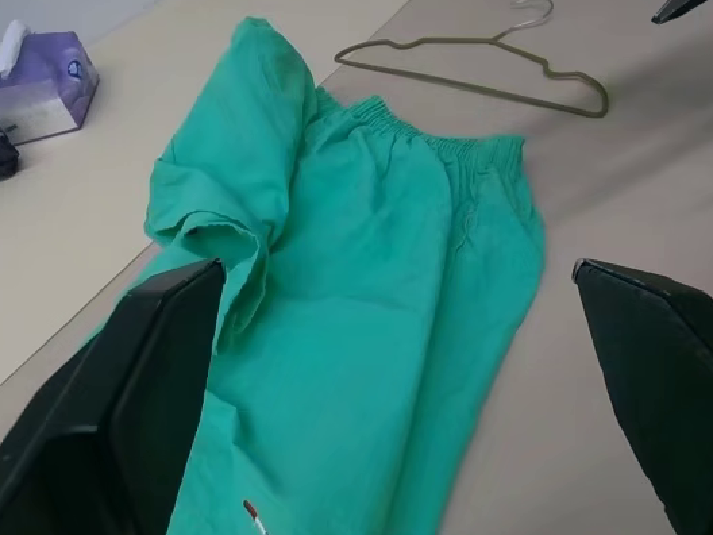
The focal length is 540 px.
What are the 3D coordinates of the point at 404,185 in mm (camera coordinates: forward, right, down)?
(362, 32, -56)

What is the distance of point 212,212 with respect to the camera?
0.324 m

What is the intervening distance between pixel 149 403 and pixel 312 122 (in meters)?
0.389

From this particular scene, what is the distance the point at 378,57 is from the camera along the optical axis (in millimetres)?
535

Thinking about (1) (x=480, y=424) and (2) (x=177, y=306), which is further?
(1) (x=480, y=424)

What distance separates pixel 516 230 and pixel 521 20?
0.330 metres

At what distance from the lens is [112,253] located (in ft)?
1.280

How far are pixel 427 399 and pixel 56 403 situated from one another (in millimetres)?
214

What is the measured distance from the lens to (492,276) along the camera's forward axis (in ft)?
1.005

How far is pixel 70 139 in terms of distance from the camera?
0.528 meters

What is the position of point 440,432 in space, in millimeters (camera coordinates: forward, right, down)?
(244, 38, 75)

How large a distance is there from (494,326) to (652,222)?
129 millimetres

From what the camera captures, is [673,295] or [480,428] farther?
[480,428]

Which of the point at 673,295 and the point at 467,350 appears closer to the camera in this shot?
the point at 673,295

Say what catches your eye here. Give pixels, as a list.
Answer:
- wire hanger (484, 65)

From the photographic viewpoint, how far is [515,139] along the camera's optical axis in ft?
1.219

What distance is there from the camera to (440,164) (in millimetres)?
359

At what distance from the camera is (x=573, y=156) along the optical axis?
14.97 inches
